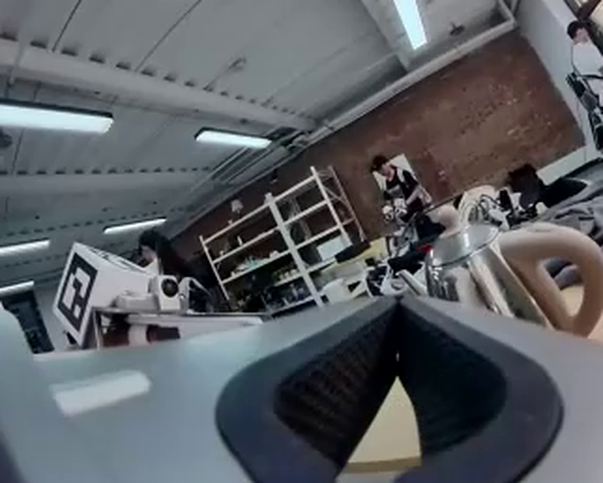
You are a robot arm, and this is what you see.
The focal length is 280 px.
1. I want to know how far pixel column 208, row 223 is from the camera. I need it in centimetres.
~566.4 cm
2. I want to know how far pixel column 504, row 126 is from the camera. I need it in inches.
~119.2 in
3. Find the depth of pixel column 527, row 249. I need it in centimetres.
~21.7 cm
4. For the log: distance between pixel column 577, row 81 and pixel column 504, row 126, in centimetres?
~161.8 cm
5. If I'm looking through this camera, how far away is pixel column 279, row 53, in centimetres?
~255.0 cm
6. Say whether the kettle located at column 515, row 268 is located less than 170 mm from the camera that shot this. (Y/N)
N
